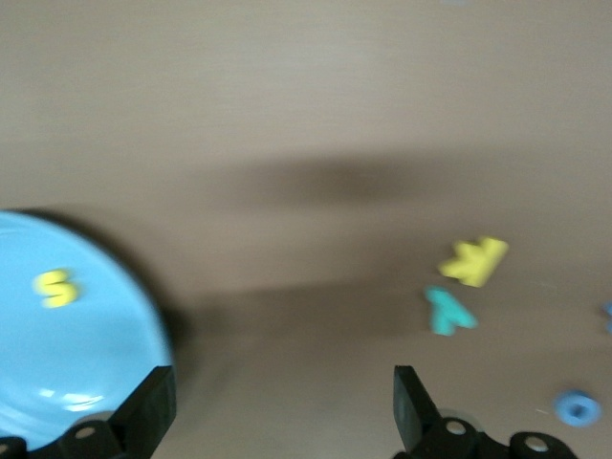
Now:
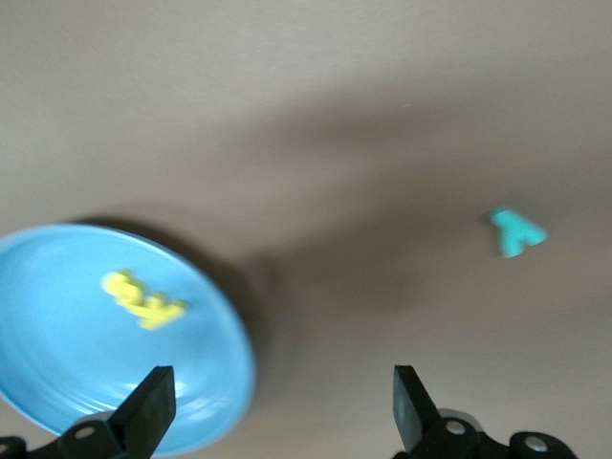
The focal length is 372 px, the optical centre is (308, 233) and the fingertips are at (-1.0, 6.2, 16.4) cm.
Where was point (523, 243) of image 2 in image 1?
[453, 324]
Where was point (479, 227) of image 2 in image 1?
[415, 299]
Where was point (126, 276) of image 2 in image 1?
[56, 278]
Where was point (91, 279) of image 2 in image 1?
[17, 273]
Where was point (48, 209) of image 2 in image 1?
out of view
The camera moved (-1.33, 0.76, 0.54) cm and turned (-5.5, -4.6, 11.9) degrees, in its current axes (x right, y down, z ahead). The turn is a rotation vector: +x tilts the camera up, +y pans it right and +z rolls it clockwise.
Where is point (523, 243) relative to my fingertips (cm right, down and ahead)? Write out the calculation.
Same point in image 1: (453, 324)
Lens distortion: small
With the camera's turn undone = (453, 324) rotated by (5.5, 4.6, -11.9) degrees = (498, 254)
Parallax in x = 498 - 523 = -25 px
Pixels from centre = 498 - 308 = 190 px
Depth = (focal length * move right - pixels from centre * move ahead) / parallax = (372 * (-1.33) - 190 * 0.54) / (-25) = (-494.76 - 102.6) / (-25) = -597.36 / (-25) = 23.9 cm
Right of the camera = (x - centre x) * depth / focal length = (523 - 308) * 23.9 / 372 = 13.8 cm
Down from the camera = (y - centre y) * depth / focal length = (243 - 233) * 23.9 / 372 = 0.6 cm
Offset = (right, down, depth) - fingertips = (13.8, 0.6, 23.9) - (-1.0, 6.2, 16.4) = (14.8, -5.6, 7.5) cm
If I closed now, would that point be between the fingertips? no
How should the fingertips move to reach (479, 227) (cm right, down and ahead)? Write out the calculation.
Same point in image 1: (415, 299)
Lens distortion: small
With the camera's turn undone = (415, 299) rotated by (5.5, 4.6, -11.9) degrees = (455, 237)
Parallax in x = 455 - 479 = -24 px
Pixels from centre = 455 - 308 = 147 px
Depth = (focal length * move right - pixels from centre * move ahead) / parallax = (372 * (-1.33) - 147 * 0.54) / (-24) = (-494.76 - 79.38) / (-24) = -574.14 / (-24) = 23.9 cm
Right of the camera = (x - centre x) * depth / focal length = (479 - 308) * 23.9 / 372 = 11.0 cm
Down from the camera = (y - centre y) * depth / focal length = (227 - 233) * 23.9 / 372 = -0.4 cm
Offset = (right, down, depth) - fingertips = (11.0, -0.4, 23.9) - (-1.0, 6.2, 16.4) = (12.0, -6.6, 7.5) cm
If I closed now, would that point be between the fingertips? no
